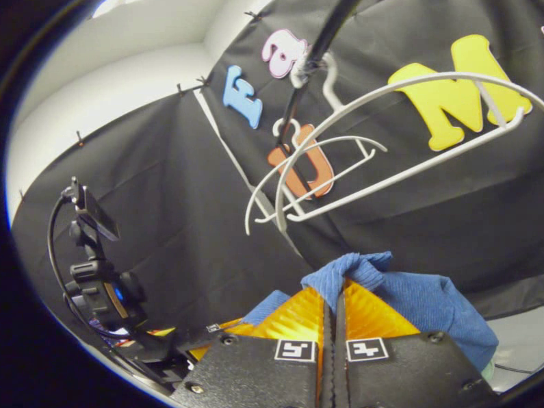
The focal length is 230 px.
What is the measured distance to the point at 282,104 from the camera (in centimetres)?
76.3

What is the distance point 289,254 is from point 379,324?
1068mm

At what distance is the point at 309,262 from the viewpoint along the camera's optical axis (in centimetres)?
105.4

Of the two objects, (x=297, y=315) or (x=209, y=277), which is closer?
(x=297, y=315)

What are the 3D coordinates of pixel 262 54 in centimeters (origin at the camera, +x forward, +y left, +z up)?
(71.5, 9.2, 68.8)

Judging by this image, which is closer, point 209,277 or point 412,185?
point 412,185

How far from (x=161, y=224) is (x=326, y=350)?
1.165 metres

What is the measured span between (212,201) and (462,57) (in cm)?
126.0

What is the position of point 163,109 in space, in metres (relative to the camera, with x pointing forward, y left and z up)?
(1.026, 0.652, 0.562)

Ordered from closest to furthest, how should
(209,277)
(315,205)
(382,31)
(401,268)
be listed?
(382,31), (401,268), (315,205), (209,277)

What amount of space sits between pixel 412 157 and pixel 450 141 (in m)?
0.132

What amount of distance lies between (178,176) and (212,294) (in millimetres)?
714

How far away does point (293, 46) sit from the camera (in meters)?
0.623

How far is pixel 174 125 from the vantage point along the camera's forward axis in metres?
1.075

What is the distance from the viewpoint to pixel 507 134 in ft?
0.930

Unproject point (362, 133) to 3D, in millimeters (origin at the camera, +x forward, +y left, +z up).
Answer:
(612, -275, 255)

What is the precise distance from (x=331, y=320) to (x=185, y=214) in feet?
3.732

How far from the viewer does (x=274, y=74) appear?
72.6 cm

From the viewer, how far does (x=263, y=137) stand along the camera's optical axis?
0.889 meters

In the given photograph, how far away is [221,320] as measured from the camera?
0.992 meters

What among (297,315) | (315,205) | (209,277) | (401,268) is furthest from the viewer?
(209,277)

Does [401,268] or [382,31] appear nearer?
[382,31]

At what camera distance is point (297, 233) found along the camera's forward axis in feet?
3.338
